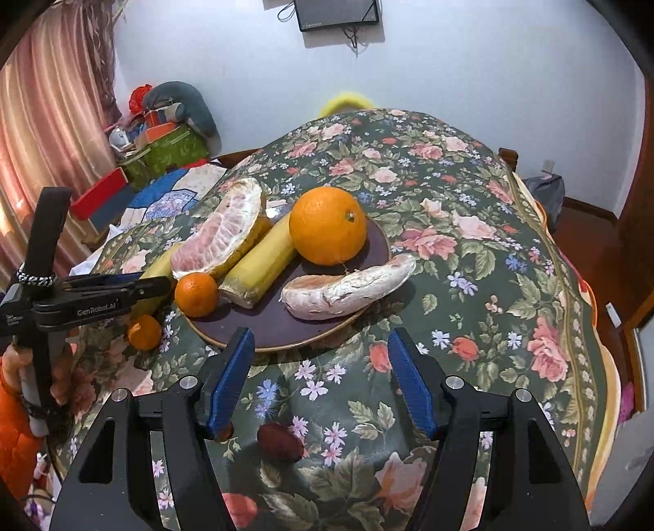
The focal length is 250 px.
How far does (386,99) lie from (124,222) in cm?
136.6

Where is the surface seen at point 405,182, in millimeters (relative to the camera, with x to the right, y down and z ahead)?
(126, -130, 341)

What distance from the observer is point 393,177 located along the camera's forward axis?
14.01 inches

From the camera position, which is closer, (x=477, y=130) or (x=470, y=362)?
(x=470, y=362)

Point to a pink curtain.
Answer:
(45, 135)

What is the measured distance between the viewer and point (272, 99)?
120.1cm

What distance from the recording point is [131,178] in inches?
50.02

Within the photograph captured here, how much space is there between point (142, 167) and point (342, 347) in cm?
170.0

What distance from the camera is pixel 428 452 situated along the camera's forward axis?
10.7 cm

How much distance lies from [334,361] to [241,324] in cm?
7.8

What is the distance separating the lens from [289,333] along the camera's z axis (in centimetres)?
16.7

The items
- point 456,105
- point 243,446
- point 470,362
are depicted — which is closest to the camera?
point 243,446

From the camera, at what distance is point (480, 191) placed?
0.988 feet

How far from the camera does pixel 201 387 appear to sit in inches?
2.81

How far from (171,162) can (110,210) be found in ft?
1.955

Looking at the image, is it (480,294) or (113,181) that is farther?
(113,181)

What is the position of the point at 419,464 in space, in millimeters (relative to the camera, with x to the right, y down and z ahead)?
(56, 108, 103)

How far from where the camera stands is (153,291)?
19.4 centimetres

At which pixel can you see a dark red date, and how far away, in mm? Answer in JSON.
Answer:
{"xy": [280, 443], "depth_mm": 120}

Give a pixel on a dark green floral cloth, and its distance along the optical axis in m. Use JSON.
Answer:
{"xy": [470, 229], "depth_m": 0.246}

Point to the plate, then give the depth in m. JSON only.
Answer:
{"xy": [262, 327], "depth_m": 0.182}
